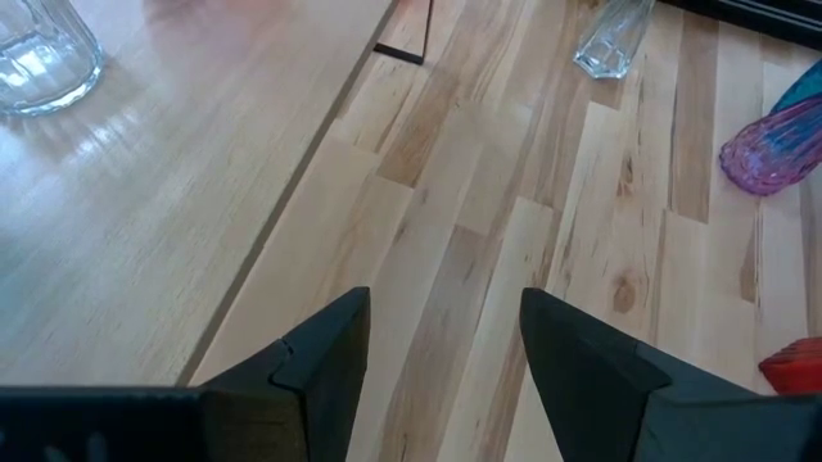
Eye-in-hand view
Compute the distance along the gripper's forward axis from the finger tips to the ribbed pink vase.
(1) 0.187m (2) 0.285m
(2) 0.285m
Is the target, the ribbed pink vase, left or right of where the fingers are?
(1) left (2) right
(2) right
